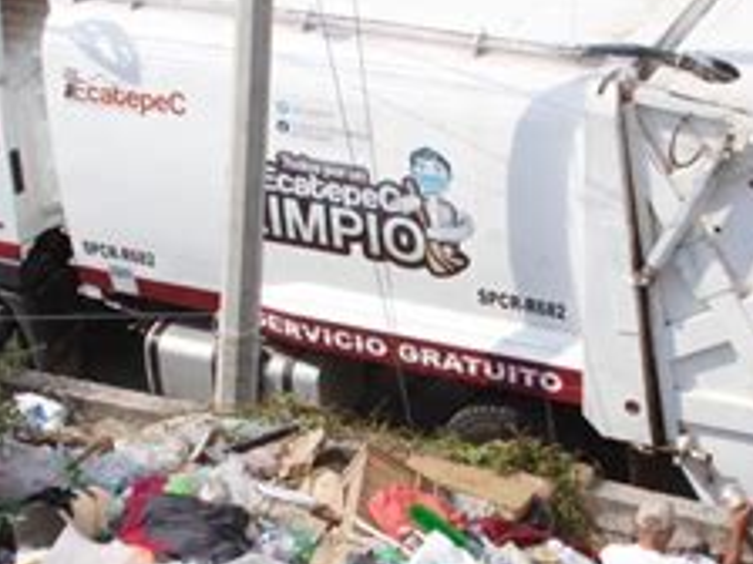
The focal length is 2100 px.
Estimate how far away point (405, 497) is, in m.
8.961
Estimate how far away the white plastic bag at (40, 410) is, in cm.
1007.0
